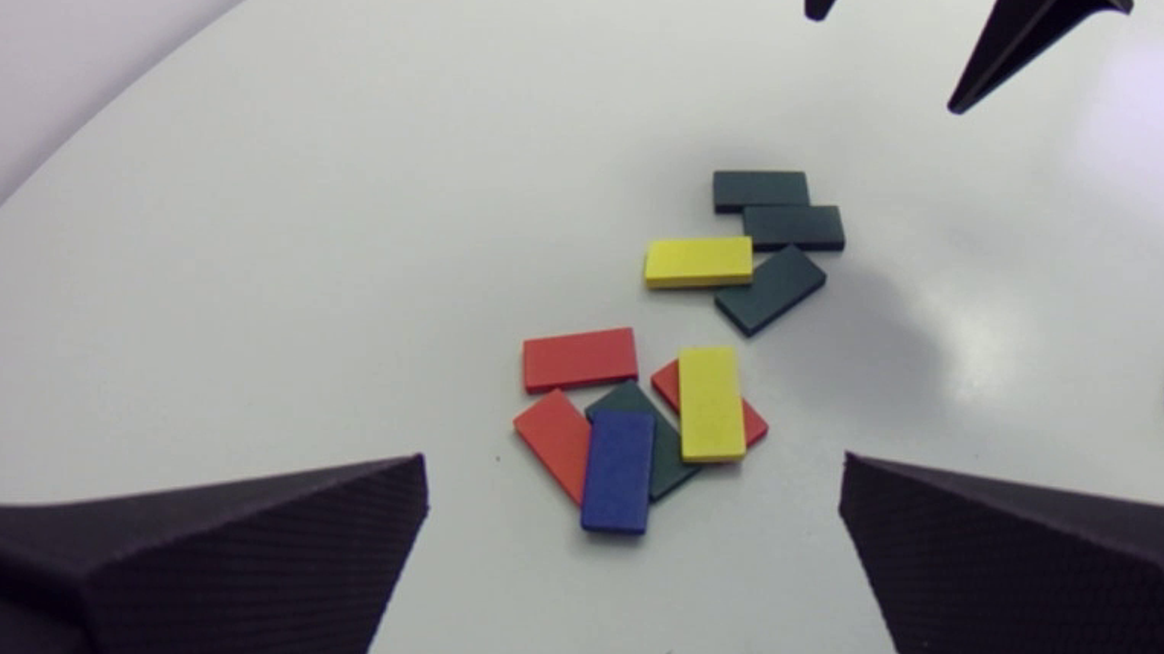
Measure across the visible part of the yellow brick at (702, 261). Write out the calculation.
True span ~ 4.2 cm
Edges: (645, 265), (750, 259)
Span in the image = sqrt((750 - 645)**2 + (265 - 259)**2) = 105 px
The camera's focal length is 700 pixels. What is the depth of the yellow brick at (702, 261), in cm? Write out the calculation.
Depth = focal length * true span / span in the image = 700 * 4.2 / 105 = 28.0 cm
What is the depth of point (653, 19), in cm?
39.4
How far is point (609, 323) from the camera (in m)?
0.27
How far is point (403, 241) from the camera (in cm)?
30.3
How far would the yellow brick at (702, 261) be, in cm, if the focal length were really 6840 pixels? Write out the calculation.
Depth = focal length * true span / span in the image = 6840 * 4.2 / 105 = 273.6 cm
